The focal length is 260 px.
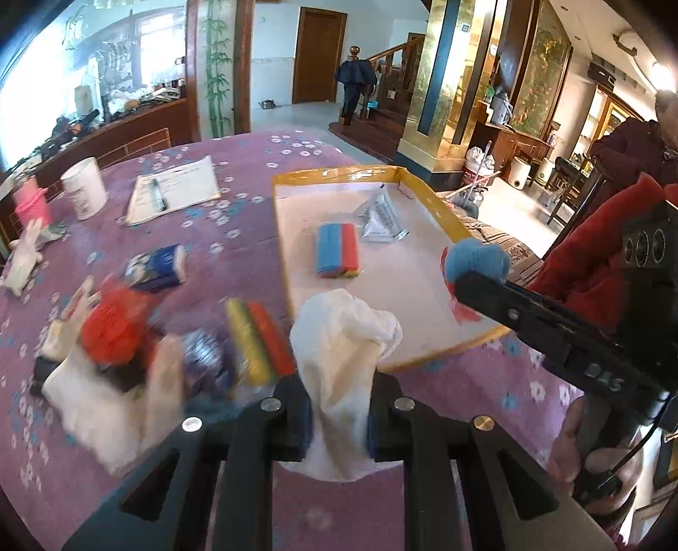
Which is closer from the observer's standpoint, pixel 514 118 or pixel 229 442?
pixel 229 442

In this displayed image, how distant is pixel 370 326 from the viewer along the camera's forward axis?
103 mm

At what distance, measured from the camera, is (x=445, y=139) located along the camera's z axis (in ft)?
5.578

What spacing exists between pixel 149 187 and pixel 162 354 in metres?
0.424

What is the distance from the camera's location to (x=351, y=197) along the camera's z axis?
1.310 ft

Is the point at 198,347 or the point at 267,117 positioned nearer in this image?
the point at 198,347

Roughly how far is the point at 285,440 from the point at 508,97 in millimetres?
2904

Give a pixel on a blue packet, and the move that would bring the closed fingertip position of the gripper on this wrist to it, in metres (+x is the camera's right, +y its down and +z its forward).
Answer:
[163,267], offset (-0.197, -0.056, 0.116)

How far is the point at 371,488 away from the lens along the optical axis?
0.156 meters

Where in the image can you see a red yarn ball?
(112, 335)

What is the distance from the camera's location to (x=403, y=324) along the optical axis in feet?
0.840

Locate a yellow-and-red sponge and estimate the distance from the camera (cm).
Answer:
(259, 339), 20.2 cm

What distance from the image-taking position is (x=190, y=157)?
1.568ft

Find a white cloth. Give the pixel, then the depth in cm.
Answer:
[343,343], 9.7 cm

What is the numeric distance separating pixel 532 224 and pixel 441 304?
2.754 meters

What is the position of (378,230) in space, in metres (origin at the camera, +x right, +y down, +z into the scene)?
(0.053, -0.073, 0.334)

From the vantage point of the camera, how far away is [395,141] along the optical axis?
2.400m

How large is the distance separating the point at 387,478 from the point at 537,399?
0.189 m

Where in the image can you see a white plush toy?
(26, 254)

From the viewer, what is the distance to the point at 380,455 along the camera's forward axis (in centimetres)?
6.5

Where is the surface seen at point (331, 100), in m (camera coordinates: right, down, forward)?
(-0.125, -3.587, 4.099)

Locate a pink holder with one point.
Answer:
(32,206)

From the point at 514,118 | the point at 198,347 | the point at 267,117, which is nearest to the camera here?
the point at 198,347
